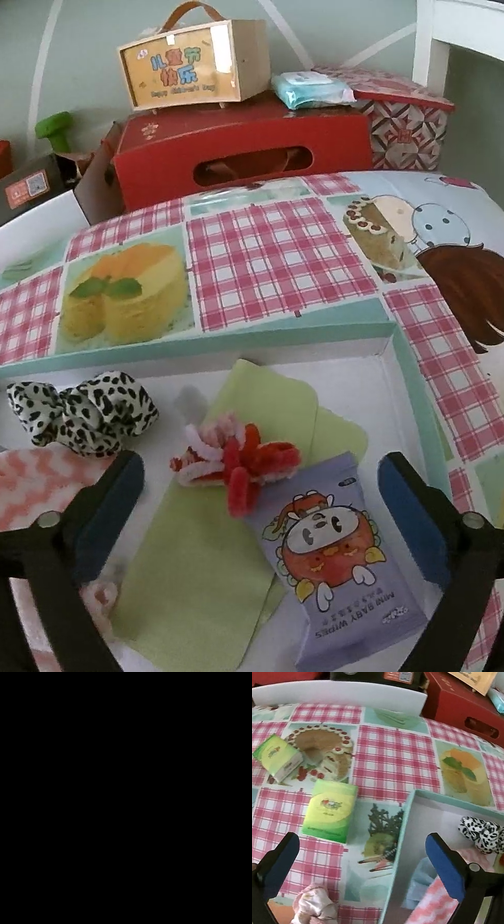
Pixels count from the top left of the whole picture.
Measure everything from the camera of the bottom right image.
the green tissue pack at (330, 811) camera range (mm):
153
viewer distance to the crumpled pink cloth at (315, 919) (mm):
102
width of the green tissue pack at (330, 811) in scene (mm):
45
